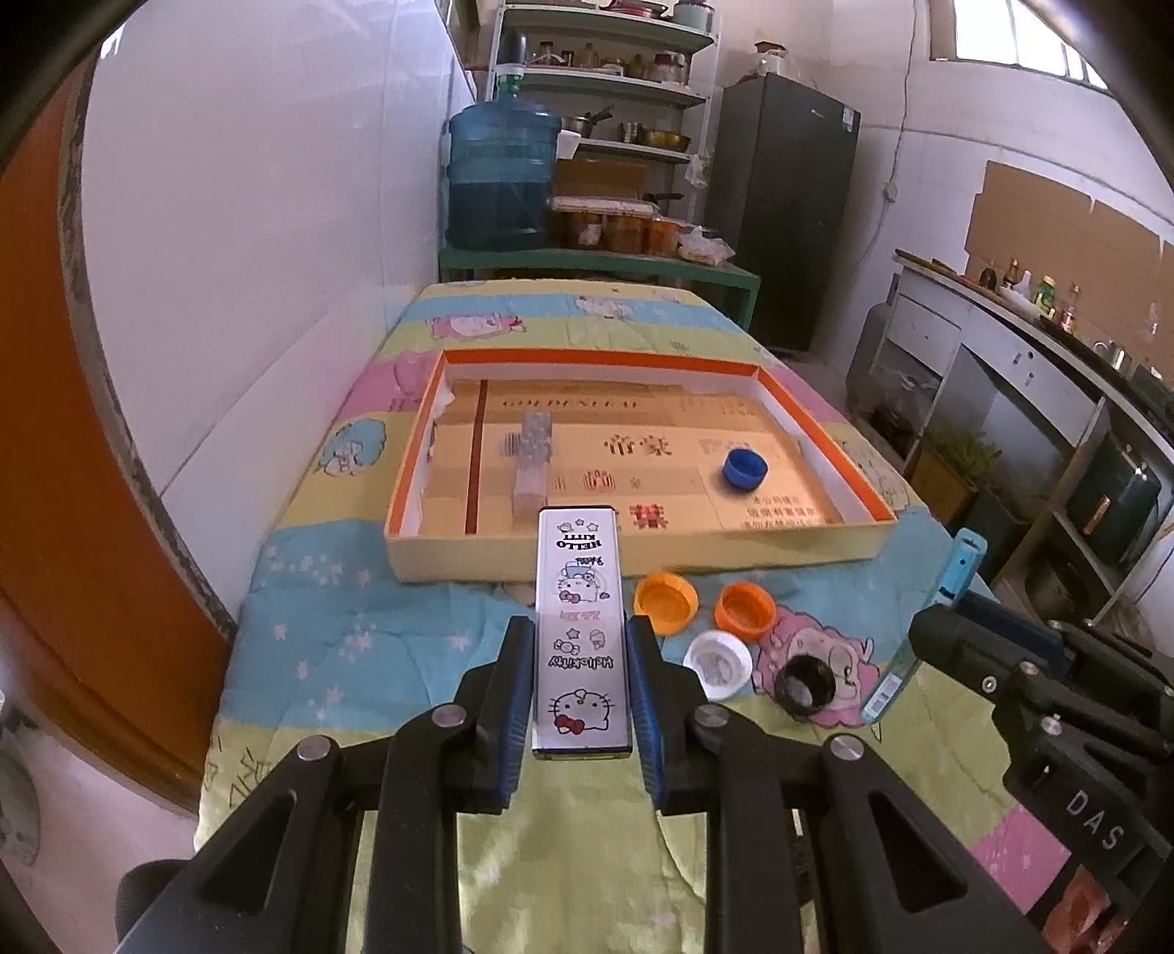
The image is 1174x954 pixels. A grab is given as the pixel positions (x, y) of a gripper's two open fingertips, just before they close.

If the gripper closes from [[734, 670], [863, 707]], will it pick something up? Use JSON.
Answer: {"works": false, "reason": "blocked"}

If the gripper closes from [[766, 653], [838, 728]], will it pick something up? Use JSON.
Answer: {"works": true}

